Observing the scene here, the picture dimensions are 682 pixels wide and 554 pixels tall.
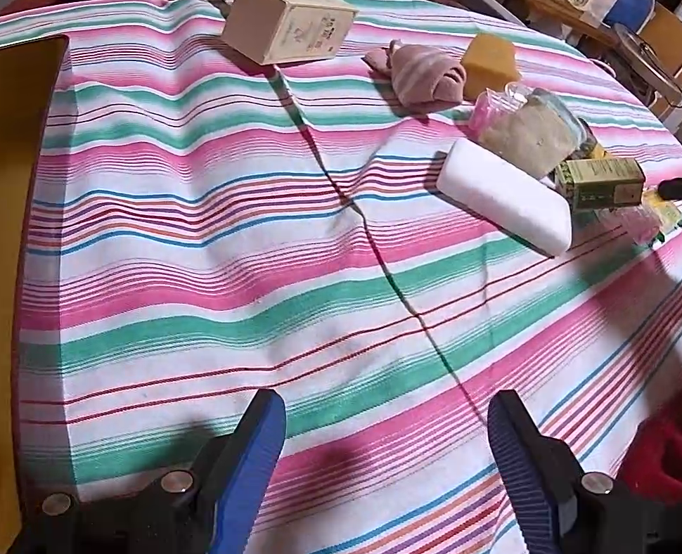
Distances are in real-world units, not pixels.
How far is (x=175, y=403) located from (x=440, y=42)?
46.9 cm

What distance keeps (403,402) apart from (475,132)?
0.241m

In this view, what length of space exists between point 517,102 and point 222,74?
8.96 inches

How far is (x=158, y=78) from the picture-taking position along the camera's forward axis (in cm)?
27.3

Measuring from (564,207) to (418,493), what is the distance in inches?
8.27

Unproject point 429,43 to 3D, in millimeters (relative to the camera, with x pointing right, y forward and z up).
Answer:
(93, 428, 262)

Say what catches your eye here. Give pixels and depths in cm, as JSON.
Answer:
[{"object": "cream box", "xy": [288, 20], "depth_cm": 25.8}, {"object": "green carton", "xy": [600, 183], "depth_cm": 27.3}, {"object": "white foam block", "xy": [505, 196], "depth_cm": 25.1}]

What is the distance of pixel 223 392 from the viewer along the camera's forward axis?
0.157 meters

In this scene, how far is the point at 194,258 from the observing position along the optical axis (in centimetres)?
19.5

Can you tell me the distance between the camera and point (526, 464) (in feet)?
0.269

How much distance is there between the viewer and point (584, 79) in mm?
579

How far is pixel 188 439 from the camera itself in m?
0.143

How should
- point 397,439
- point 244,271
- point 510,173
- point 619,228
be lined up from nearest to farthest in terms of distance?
point 397,439, point 244,271, point 510,173, point 619,228

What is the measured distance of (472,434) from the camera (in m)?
0.170

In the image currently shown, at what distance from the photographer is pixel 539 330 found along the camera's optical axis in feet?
0.721

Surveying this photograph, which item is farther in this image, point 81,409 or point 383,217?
point 383,217

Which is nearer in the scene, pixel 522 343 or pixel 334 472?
pixel 334 472

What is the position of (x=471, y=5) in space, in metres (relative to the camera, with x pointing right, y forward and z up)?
(0.265, 0.767, 0.589)
